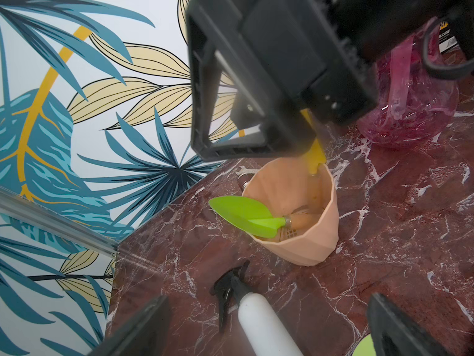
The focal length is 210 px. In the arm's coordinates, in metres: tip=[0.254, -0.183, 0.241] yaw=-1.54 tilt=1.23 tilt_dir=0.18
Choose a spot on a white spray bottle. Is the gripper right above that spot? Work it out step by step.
White spray bottle: at (266, 324)
Going straight down, the gripper lands at: (341, 354)
Offset right in the image ~ -0.086 m
Offset up in the image ~ 0.029 m
Image right, in the arm's axes = (cos(yaw), sin(yaw)) = (cos(-1.54), sin(-1.54)) = (0.031, -1.000)
Image up, in the arm's axes = (-sin(yaw), cos(yaw)) = (1.000, 0.031)
Move = offset right * image right + offset up * image up = -0.086 * (0.031, -1.000) + 0.029 * (1.000, 0.031) = (0.026, 0.087) m
Target = tip + move = (0.254, -0.183) + (0.026, 0.087) = (0.280, -0.096) m
Length of the move = sqrt(0.026**2 + 0.087**2) = 0.091 m
Lined up (within 0.02 m)? 0.091 >= 0.02, so no
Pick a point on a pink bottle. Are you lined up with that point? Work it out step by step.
Pink bottle: at (411, 106)
Going straight down, the gripper lands at: (341, 354)
Offset right in the image ~ 0.190 m
Offset up in the image ~ 0.287 m
Image right, in the arm's axes = (cos(yaw), sin(yaw)) = (cos(-1.54), sin(-1.54)) = (0.031, -1.000)
Image up, in the arm's axes = (-sin(yaw), cos(yaw)) = (1.000, 0.031)
Move = offset right * image right + offset up * image up = 0.190 * (0.031, -1.000) + 0.287 * (1.000, 0.031) = (0.293, -0.181) m
Target = tip + move = (0.254, -0.183) + (0.293, -0.181) = (0.547, -0.364) m
Length of the move = sqrt(0.293**2 + (-0.181)**2) = 0.344 m
Lined up (within 0.02 m)? 0.344 >= 0.02, so no
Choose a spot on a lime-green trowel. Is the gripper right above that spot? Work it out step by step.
Lime-green trowel: at (244, 212)
Going straight down, the gripper lands at: (341, 354)
Offset right in the image ~ -0.083 m
Offset up in the image ~ 0.142 m
Image right, in the arm's axes = (cos(yaw), sin(yaw)) = (cos(-1.54), sin(-1.54)) = (0.031, -1.000)
Image up, in the arm's axes = (-sin(yaw), cos(yaw)) = (1.000, 0.031)
Move = offset right * image right + offset up * image up = -0.083 * (0.031, -1.000) + 0.142 * (1.000, 0.031) = (0.139, 0.087) m
Target = tip + move = (0.254, -0.183) + (0.139, 0.087) = (0.393, -0.096) m
Length of the move = sqrt(0.139**2 + 0.087**2) = 0.164 m
Lined up (within 0.02 m)? 0.164 >= 0.02, so no
